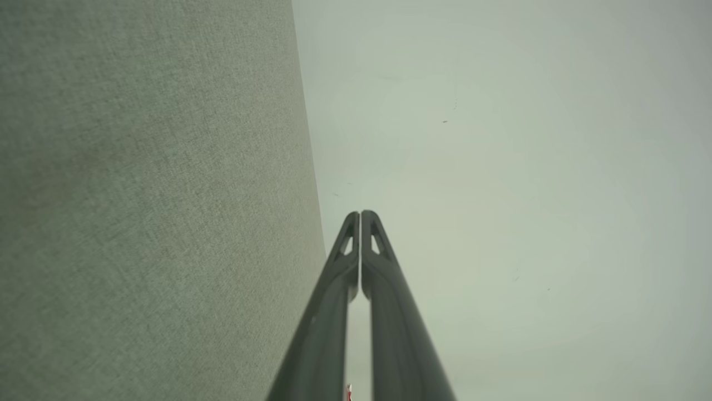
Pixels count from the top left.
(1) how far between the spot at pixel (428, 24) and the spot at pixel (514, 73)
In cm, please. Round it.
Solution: Straight line: 16 centimeters.
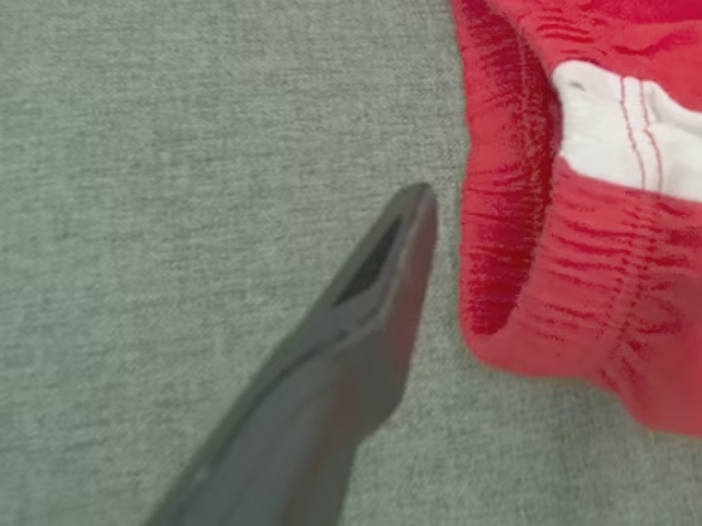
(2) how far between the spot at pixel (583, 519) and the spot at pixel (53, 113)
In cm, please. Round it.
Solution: Straight line: 13 centimeters.
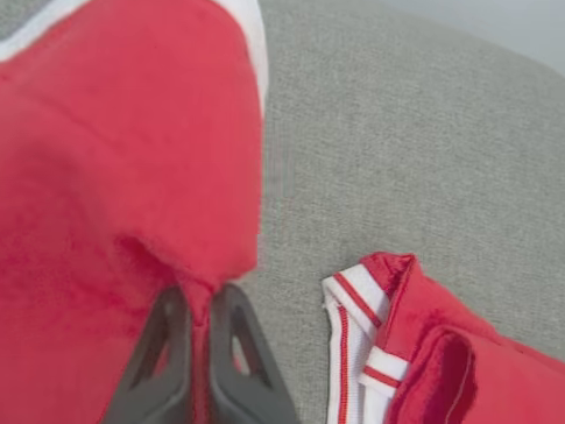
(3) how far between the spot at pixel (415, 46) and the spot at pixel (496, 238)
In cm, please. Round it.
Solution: Straight line: 12 centimeters.
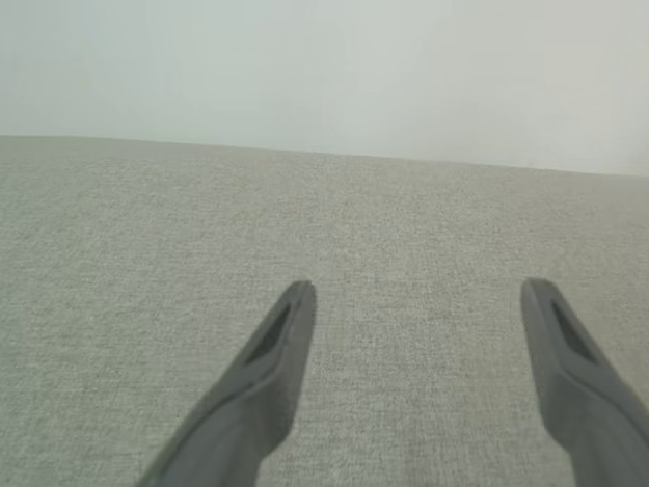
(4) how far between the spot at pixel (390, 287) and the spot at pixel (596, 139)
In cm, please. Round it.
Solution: Straight line: 46 centimeters.
